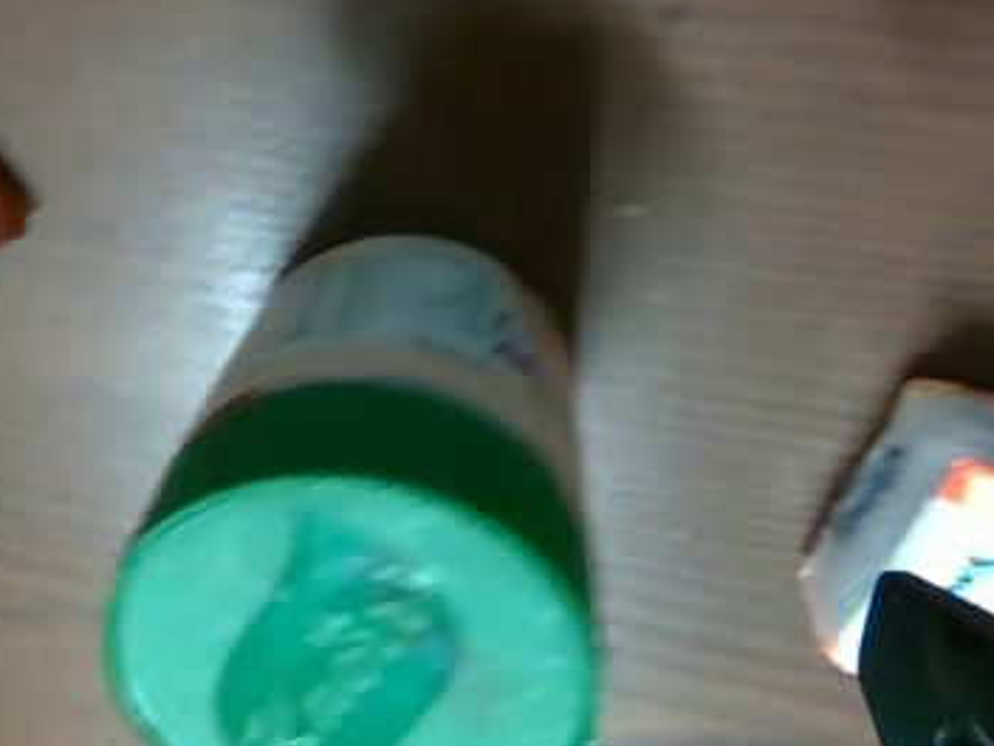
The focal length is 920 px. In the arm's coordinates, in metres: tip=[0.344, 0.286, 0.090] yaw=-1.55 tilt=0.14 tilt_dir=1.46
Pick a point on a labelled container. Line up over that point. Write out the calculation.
Labelled container: pixel (351, 628)
Going straight down, the gripper lands at: (398, 565)
Gap right in the image ≈ -0.006 m
Gap up in the image ≈ -0.010 m
Image right, in the arm's axes = (cos(yaw), sin(yaw)) = (cos(-1.55), sin(-1.55)) = (0.021, -1.000)
Image up, in the arm's axes = (-sin(yaw), cos(yaw)) = (1.000, 0.021)
Move = gap right × image right + gap up × image up = -0.006 × (0.021, -1.000) + (-0.010) × (1.000, 0.021) = (-0.010, 0.006) m
Target = tip + move = (0.344, 0.286) + (-0.010, 0.006) = (0.334, 0.292) m
Distance to move = √((-0.010)² + 0.006²) = 0.012 m
Lined up already (within 0.02 m)? 0.012 < 0.02, so yes
